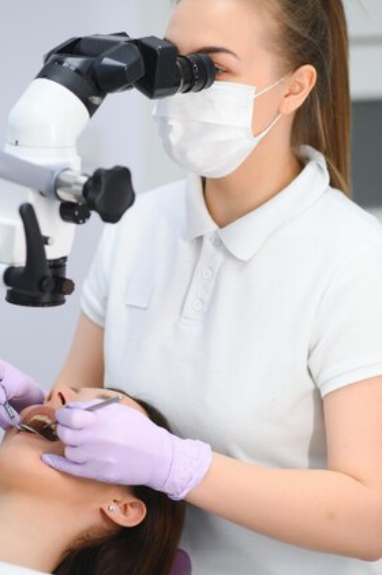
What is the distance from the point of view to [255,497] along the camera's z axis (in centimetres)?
131

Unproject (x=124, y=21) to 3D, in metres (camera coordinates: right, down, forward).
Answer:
(-0.16, -0.63, 2.69)

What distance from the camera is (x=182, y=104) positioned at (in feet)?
4.75

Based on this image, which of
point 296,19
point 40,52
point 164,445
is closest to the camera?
point 164,445

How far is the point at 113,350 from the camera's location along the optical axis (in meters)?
1.60

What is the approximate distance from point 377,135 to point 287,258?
152 cm

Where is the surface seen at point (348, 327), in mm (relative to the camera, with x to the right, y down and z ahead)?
(194, 49, 1390)

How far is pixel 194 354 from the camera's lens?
1.51 meters

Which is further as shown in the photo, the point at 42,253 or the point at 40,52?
the point at 40,52

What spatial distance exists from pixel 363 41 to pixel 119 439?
1829 mm

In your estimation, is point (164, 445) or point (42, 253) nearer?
point (42, 253)

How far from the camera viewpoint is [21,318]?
9.20 feet

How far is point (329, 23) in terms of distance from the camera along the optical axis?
1573 millimetres

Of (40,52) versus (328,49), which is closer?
(328,49)

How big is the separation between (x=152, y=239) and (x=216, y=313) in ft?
0.65

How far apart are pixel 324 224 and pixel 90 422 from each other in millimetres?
446

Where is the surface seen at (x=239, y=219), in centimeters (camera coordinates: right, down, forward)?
(7, -9, 153)

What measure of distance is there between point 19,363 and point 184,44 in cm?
157

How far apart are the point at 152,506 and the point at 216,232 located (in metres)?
0.38

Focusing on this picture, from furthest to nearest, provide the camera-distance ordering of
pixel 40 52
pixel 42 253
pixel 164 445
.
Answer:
1. pixel 40 52
2. pixel 164 445
3. pixel 42 253

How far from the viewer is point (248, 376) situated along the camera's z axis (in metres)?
1.45

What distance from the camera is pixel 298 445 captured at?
4.81ft

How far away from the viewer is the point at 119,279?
64.6 inches
